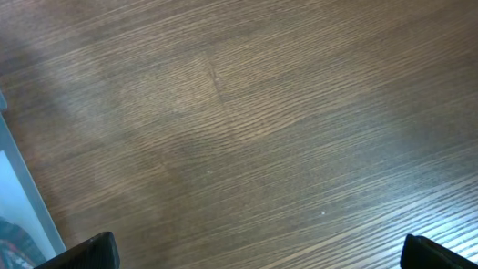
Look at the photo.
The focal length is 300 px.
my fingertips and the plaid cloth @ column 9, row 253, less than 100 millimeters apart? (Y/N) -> N
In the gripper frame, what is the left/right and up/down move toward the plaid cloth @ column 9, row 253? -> left by 222 millimeters; down by 123 millimeters
